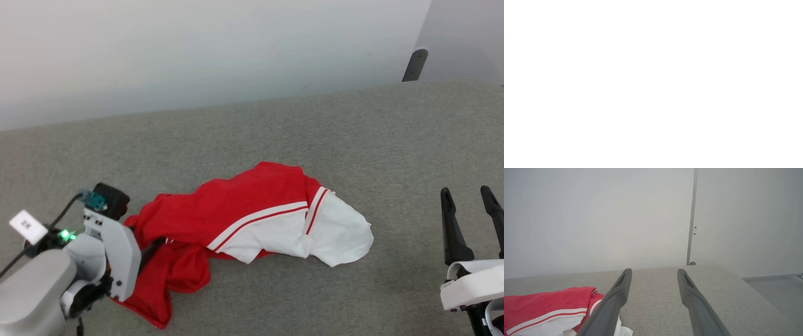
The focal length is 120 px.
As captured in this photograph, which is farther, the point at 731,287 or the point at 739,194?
the point at 739,194

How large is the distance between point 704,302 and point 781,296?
1.212m

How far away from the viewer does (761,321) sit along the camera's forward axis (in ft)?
0.831

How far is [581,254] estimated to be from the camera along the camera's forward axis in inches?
24.31

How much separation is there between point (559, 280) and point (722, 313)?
56.2 cm

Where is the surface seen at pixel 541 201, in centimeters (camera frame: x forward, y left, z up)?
(49.6, 49.8, 22.5)

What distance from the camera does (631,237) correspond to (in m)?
0.606

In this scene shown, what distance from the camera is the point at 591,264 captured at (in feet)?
2.131

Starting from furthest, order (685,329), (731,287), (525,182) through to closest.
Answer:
(525,182), (731,287), (685,329)

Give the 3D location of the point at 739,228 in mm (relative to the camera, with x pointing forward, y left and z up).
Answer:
(690, -519, 144)

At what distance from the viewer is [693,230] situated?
2.241 feet

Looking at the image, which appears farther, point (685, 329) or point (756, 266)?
point (756, 266)

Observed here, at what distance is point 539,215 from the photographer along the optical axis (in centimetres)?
51.8

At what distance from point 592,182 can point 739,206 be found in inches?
29.79

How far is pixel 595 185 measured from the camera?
1.625ft

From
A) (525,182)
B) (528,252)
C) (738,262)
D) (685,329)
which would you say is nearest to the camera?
(685,329)

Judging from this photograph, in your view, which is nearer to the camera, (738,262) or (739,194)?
(739,194)

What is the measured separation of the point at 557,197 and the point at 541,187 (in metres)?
0.074

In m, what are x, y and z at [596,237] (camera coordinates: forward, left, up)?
(0.588, 0.286, 0.075)

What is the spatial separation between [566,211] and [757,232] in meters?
1.067

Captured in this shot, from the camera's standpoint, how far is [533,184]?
0.468 m

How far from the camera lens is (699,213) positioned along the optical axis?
642 mm
